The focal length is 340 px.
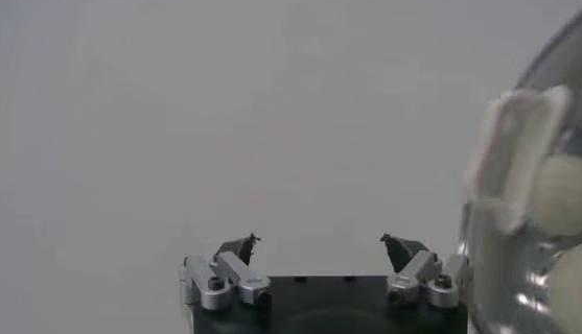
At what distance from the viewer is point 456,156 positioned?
0.559 meters

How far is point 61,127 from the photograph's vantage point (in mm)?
595

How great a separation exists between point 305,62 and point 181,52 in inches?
8.39

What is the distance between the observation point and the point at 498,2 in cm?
54.3

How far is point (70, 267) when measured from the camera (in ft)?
2.025

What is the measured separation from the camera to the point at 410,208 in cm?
57.0

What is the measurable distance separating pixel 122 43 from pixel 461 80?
575 mm

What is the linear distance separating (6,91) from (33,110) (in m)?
0.056

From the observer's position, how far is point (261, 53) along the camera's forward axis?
576 millimetres

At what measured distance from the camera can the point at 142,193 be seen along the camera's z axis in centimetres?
60.2

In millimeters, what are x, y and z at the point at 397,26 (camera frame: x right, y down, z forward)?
(175, -230, 555)

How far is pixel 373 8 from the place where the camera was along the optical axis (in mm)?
556

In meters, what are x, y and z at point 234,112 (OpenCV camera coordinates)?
(-0.095, -0.092, 0.582)

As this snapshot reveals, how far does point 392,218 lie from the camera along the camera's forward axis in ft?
1.879

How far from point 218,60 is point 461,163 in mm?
441

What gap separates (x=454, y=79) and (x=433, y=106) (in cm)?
5.6

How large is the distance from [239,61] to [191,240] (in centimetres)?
31.7

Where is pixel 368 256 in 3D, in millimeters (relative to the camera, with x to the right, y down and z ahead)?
(131, 151, 580)
